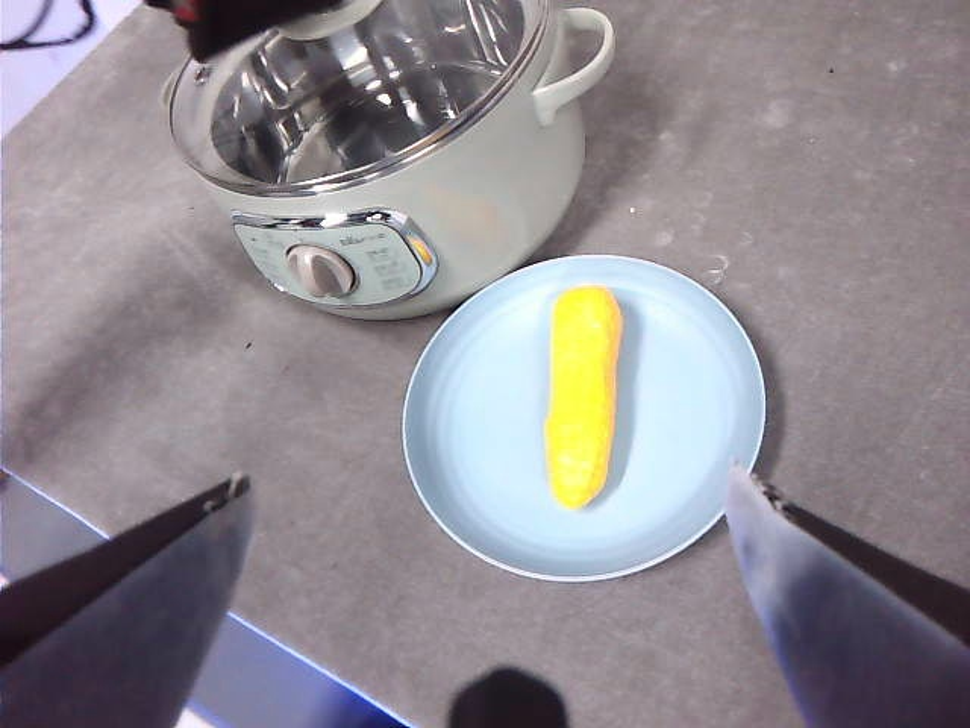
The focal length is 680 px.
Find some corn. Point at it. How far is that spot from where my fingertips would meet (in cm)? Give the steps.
Where the fingertips would meet: at (496, 493), depth ~ 13.4 cm
Corn: at (584, 395), depth ~ 36.7 cm
Ahead = object depth - fingertip depth = 36.7 - 13.4 = 23.3 cm
Right of the fingertips ~ 4.7 cm
Down from the fingertips ~ -0.8 cm
Total distance = sqrt(ahead**2 + right**2 + down**2) = sqrt(23.3**2 + 4.7**2 + (-0.8)**2) = 23.8 cm
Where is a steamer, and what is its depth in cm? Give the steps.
Location: (485, 182)
Opposite edges: (185, 160), (582, 160)
Size in the image = 582 - 185 = 397 px
Real size ~ 24.1 cm
Depth = focal length * real size / size in the image = 680 * 24.1 / 397 = 41.3 cm
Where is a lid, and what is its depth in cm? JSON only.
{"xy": [366, 78], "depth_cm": 52.1}
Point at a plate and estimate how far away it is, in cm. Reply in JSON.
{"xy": [682, 395], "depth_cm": 38.6}
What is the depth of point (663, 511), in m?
0.354
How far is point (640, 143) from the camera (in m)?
0.505
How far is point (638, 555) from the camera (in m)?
0.336
